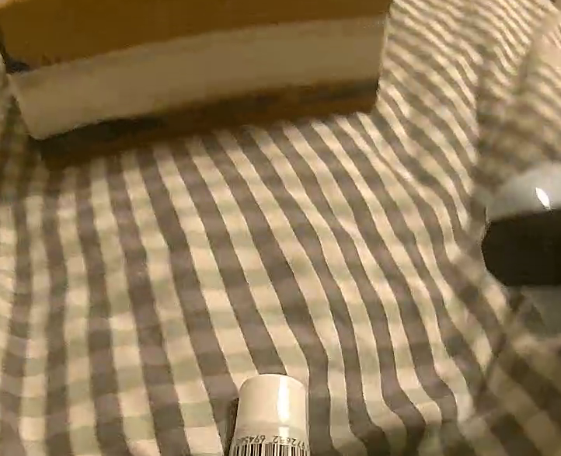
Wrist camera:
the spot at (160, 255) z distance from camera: 19.5 centimetres
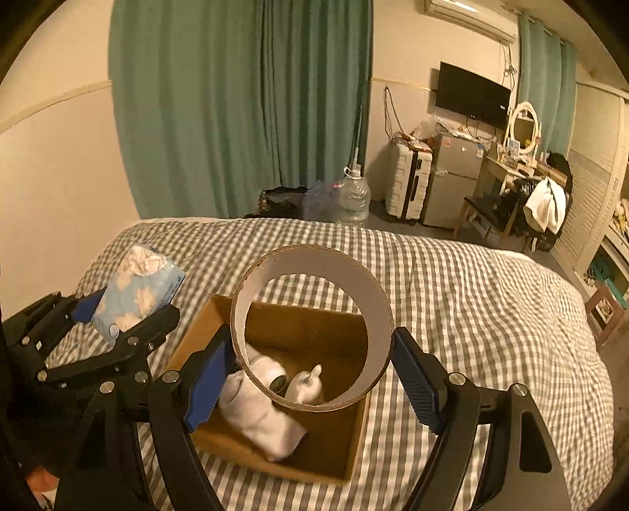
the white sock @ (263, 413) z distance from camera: 23.4 centimetres
